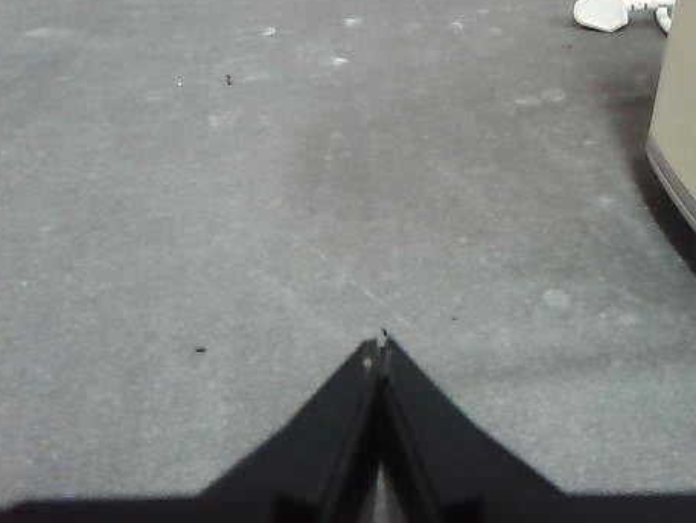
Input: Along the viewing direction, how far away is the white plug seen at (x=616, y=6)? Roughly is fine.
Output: Around 475 mm.
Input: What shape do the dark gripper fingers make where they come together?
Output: They form a pointed, upside-down V.
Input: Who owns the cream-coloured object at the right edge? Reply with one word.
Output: Unknown
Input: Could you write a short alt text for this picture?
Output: A dark gripper points across a scuffed grey surface, with a cream object partly visible at the right.
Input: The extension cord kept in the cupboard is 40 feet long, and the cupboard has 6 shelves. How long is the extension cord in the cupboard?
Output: 40 feet
